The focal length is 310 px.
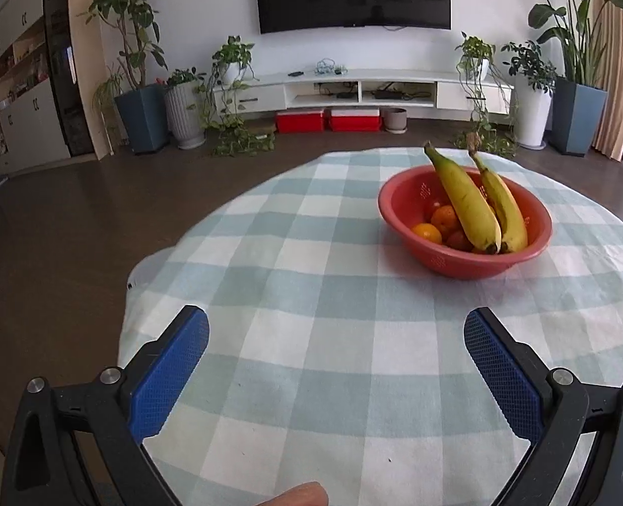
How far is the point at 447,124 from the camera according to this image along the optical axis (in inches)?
79.61

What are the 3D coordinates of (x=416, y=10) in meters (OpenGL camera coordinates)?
(0.677, 1.597, -1.517)

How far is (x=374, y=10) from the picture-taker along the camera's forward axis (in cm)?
157.8

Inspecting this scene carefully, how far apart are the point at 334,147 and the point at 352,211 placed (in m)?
1.557

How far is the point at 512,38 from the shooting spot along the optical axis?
1454 mm

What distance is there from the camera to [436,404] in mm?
199

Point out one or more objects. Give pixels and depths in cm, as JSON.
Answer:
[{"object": "red colander bowl", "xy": [467, 264], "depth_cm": 25.3}, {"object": "checked tablecloth", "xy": [346, 301], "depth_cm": 28.9}]

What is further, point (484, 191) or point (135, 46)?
point (135, 46)

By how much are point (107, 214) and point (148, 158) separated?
798 mm

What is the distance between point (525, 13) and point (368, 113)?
1.467 metres

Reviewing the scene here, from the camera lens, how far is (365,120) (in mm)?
1955

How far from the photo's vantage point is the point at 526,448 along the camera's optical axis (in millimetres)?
149

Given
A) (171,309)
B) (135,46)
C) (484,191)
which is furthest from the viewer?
(135,46)

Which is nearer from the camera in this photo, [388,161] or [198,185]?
[388,161]

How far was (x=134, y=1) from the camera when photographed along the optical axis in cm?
154.3

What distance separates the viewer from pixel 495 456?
153 mm

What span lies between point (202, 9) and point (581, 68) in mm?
2748

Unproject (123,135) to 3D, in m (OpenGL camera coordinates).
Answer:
(-1.801, 1.048, -2.399)
